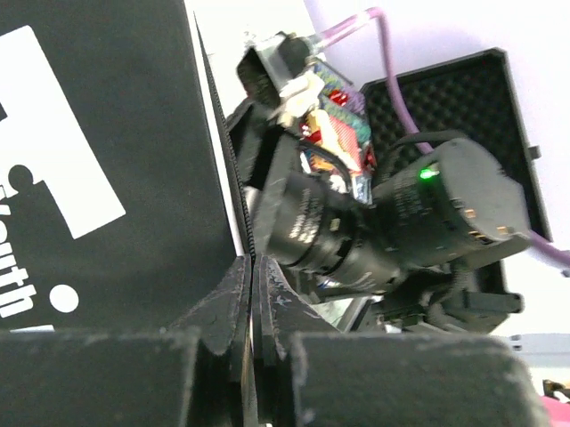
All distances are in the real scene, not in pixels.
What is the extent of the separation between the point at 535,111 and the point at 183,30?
2.052 feet

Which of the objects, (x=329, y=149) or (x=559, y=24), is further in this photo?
(x=559, y=24)

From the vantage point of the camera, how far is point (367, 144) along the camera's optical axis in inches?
22.73

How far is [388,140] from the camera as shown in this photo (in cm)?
60.6

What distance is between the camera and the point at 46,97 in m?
0.160

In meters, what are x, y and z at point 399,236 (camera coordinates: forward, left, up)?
(0.211, -0.062, -0.012)

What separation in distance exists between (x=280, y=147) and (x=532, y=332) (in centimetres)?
73.5

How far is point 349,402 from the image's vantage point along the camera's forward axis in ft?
0.098

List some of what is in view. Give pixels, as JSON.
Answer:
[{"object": "zip", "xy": [243, 201]}]

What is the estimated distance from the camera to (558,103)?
0.590 metres

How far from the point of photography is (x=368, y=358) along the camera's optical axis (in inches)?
1.27

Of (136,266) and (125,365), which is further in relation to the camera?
(136,266)

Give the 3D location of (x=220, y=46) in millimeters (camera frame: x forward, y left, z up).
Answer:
(453, 77, 199)

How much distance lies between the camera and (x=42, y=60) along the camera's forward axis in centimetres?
15.8

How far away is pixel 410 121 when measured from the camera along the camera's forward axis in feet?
1.942

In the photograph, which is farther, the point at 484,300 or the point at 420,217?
the point at 484,300

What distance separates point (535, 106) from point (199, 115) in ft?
2.044
